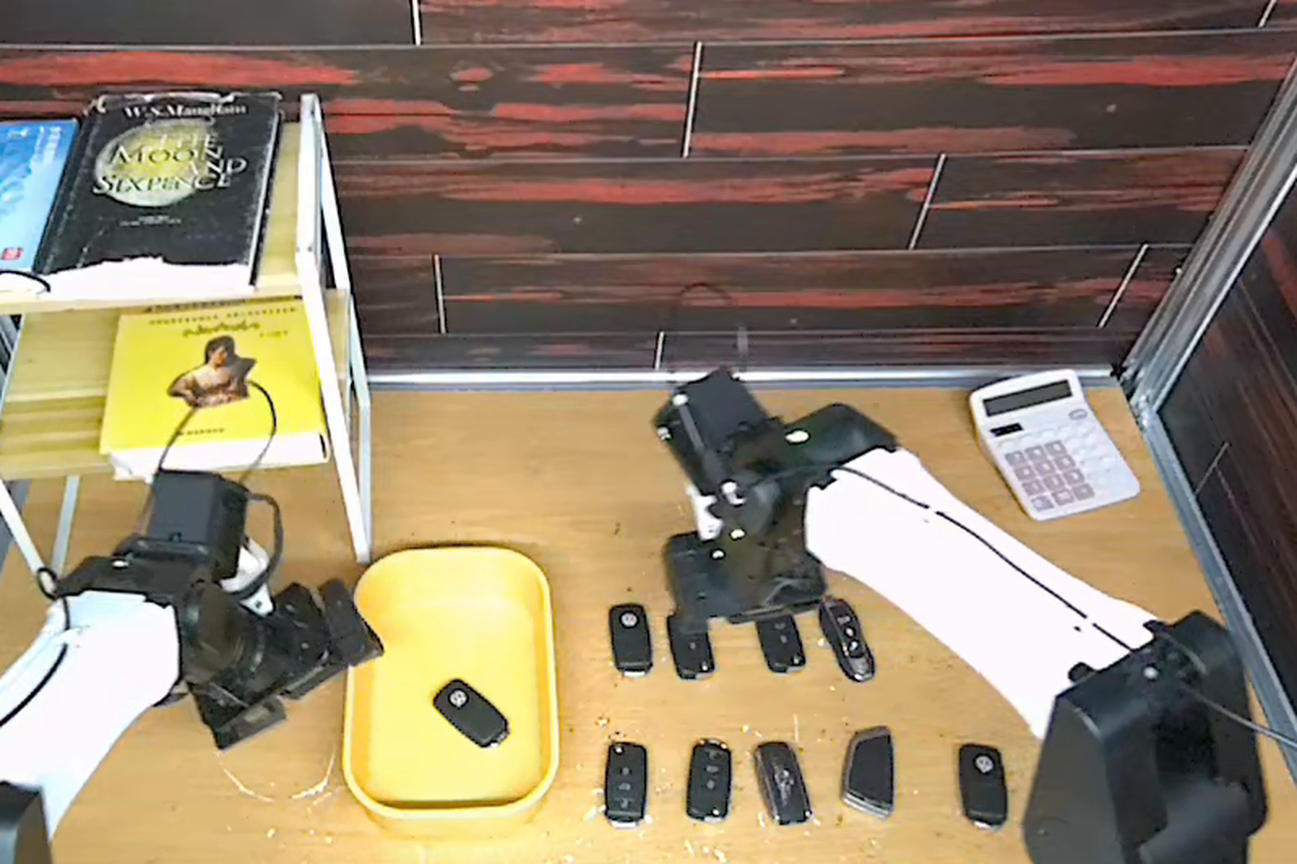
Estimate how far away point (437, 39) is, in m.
0.95
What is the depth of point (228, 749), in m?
0.86
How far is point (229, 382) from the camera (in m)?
0.96
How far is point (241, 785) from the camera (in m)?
0.96
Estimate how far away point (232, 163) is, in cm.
88.9
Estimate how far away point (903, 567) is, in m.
0.61
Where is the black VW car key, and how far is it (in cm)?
(468, 708), 98.4 cm
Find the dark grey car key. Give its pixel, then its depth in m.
(867, 756), 0.960 m
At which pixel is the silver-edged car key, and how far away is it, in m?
(784, 794), 0.931 m
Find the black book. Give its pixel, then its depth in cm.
(148, 177), 88.0 cm
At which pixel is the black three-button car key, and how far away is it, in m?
(713, 765), 0.951 m
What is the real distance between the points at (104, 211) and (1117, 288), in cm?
95.1
